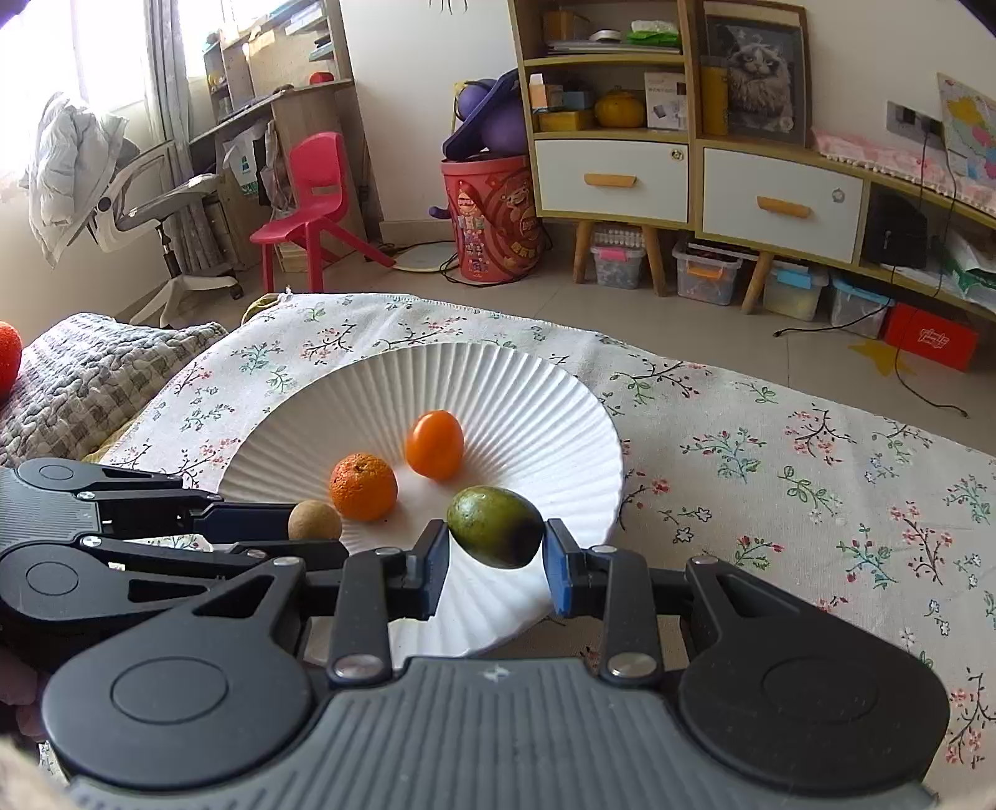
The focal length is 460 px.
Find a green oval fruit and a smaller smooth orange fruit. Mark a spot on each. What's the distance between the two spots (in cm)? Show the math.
Green oval fruit: pixel (492, 524), depth ≈ 13.4 cm
Smaller smooth orange fruit: pixel (434, 445), depth ≈ 24.5 cm
Difference across the image ≈ 3.6 cm
Depth difference = 24.5 - 13.4 = 11.1 cm
Distance = √(difference across the image² + depth difference²) = √(3.6² + 11.1²) = 11.7 cm
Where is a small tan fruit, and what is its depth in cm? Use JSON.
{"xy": [312, 518], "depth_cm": 18.6}
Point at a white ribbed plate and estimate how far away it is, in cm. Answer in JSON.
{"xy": [541, 437], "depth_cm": 24.8}
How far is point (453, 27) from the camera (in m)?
1.014
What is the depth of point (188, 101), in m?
1.348
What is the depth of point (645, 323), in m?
1.014
